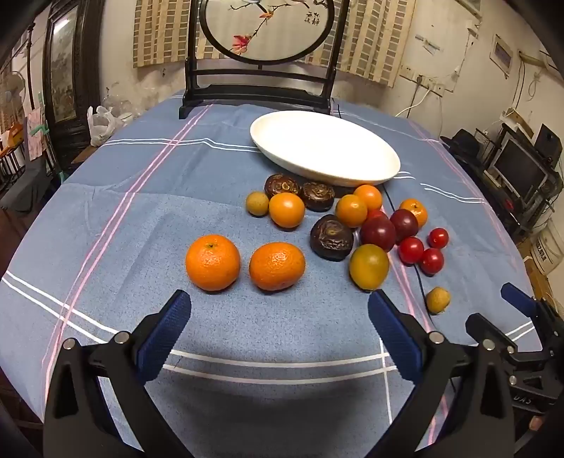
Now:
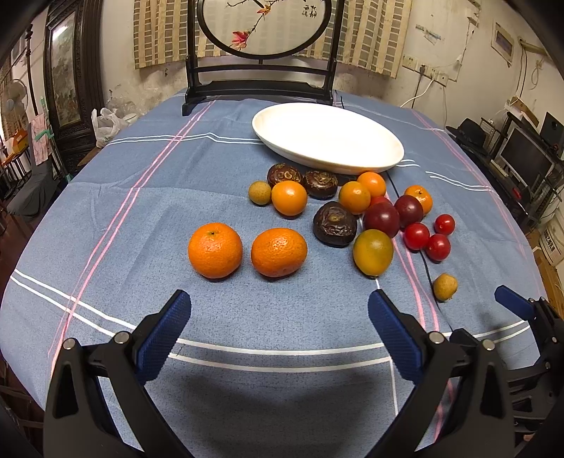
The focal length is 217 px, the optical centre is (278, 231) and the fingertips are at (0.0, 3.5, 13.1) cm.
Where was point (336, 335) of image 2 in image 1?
[333, 348]
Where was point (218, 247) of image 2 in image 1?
[216, 260]
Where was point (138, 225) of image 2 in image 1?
[133, 232]
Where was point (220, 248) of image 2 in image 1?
[219, 262]
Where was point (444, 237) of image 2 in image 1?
[438, 251]
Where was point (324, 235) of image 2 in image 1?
[321, 249]
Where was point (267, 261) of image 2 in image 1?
[266, 276]
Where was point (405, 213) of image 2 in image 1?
[401, 227]
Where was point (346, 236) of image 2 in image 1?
[343, 250]
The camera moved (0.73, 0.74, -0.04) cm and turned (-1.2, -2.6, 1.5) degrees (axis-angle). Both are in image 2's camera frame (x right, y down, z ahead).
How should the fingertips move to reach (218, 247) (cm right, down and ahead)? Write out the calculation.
Match in image 1: (216, 260)
Lens distortion: small
Corrected for the turn = (216, 260) rotated by (1.2, 2.6, -1.5) degrees = (227, 257)
Disparity in y = 257 - 247 = 10 px
Pixels from centre = 257 - 231 = 26 px
Depth = (focal length * move down - pixels from centre * move ahead) / disparity = (217 * 0.74 - 26 * (-0.04)) / 10 = (160.58 - (-1.04)) / 10 = 161.62 / 10 = 16.2 cm
Right of the camera ≈ -4.7 cm
Down from the camera ≈ 1.2 cm
From the fingertips = (right, down, depth) - fingertips = (-4.7, 1.2, 16.2) - (0.0, 3.5, 13.1) = (-4.7, -2.3, 3.1) cm
Between the fingers? no
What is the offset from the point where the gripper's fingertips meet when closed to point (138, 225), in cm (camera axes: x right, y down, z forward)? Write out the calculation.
Match in image 1: (133, 232)
Lens distortion: too large to triangulate
Depth by eye ≈ 20.4 cm
Right of the camera ≈ -15.5 cm
Down from the camera ≈ -0.7 cm
From the fingertips = (right, down, depth) - fingertips = (-15.5, -0.7, 20.4) - (0.0, 3.5, 13.1) = (-15.5, -4.2, 7.3) cm
Between the fingers? no
